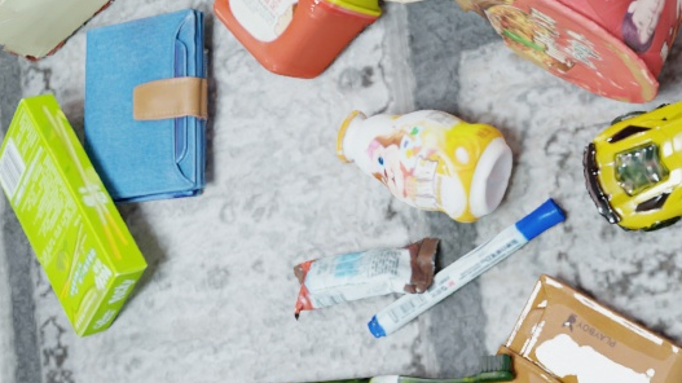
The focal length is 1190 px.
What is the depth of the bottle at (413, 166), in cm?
75.1
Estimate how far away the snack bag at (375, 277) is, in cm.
77.0
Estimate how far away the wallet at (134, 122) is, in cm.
85.1
